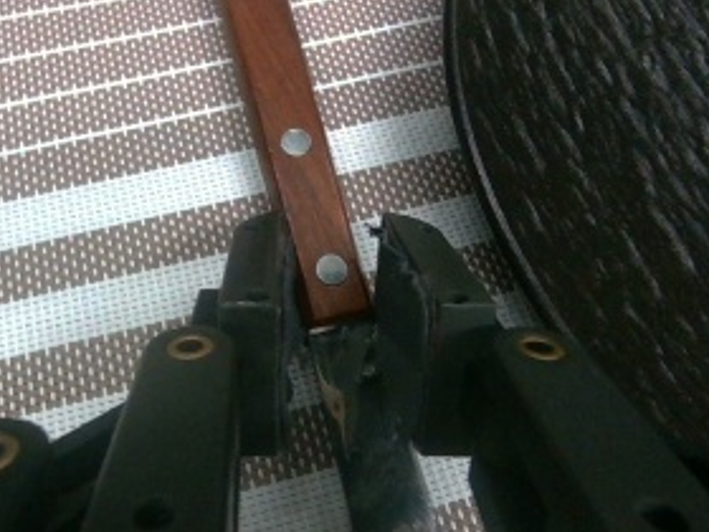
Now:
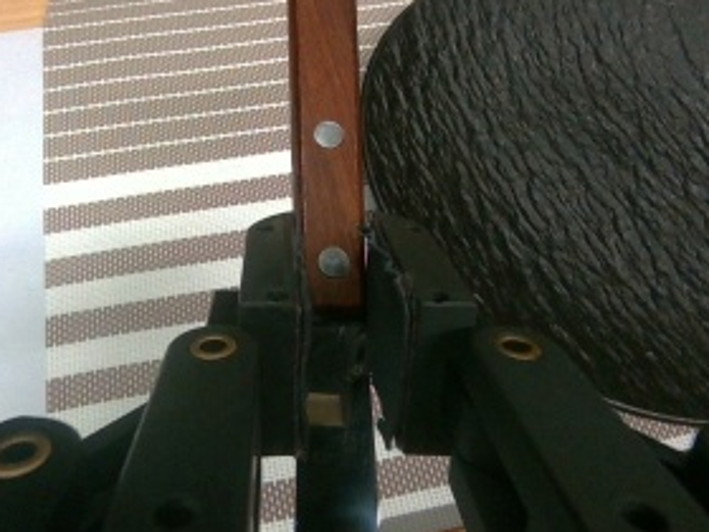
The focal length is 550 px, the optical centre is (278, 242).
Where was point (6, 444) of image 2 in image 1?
on the gripper
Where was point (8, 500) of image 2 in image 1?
on the gripper
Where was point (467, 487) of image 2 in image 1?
on the gripper
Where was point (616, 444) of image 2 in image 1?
on the gripper
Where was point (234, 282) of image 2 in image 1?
hidden
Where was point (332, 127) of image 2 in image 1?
moved
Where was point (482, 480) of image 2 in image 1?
on the gripper
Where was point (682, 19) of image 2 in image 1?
out of view
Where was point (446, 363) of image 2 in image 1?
on the gripper
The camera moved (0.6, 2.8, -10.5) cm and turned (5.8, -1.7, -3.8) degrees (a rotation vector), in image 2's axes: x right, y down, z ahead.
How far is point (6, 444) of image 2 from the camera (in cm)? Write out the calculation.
Same point in image 1: it moves with the camera, so can't triangulate
Depth by eye ~ 5.9 cm
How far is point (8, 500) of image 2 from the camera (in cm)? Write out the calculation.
Same point in image 1: it moves with the camera, so can't triangulate
Depth by eye ~ 5.2 cm
